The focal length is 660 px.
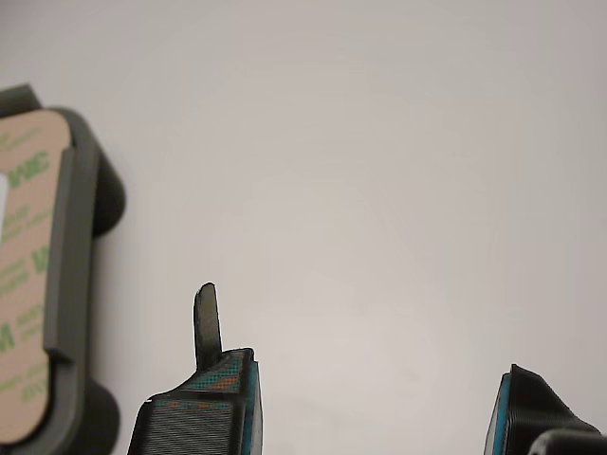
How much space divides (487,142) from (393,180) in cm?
5.3

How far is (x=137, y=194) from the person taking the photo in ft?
1.056

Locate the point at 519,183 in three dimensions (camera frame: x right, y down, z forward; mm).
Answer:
(98, -28, 300)

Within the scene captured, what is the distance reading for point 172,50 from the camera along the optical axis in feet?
1.181

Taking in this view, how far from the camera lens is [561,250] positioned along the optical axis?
0.283 metres

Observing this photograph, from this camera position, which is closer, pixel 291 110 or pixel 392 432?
pixel 392 432

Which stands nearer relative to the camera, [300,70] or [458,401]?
[458,401]

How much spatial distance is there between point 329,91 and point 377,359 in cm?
14.3

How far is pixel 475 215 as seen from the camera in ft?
0.969

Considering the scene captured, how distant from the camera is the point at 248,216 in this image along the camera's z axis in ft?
1.014

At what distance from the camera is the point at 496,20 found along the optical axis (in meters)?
0.345

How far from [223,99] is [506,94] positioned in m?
0.151

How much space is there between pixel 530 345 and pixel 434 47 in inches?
6.72

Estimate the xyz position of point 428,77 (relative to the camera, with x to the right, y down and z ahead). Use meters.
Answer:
(0.060, -0.087, 0.331)

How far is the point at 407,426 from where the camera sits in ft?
0.849

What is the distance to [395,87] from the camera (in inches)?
13.01

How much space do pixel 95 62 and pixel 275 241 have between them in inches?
6.73

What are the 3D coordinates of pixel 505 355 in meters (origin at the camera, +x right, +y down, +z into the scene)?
(0.082, 0.048, 0.266)

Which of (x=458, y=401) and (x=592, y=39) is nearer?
(x=458, y=401)

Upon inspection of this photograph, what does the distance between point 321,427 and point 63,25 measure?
306 millimetres

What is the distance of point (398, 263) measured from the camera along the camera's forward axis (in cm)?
29.0
